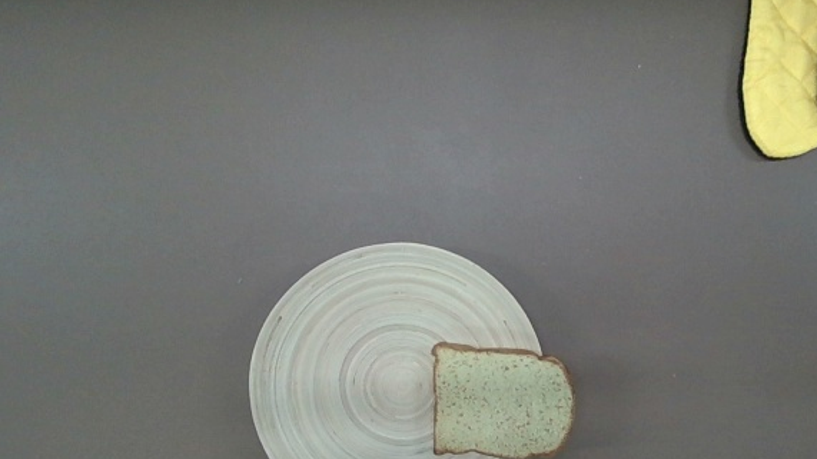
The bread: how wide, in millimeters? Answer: approx. 139mm
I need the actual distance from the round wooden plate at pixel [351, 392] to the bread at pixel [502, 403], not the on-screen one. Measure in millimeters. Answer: approx. 161mm
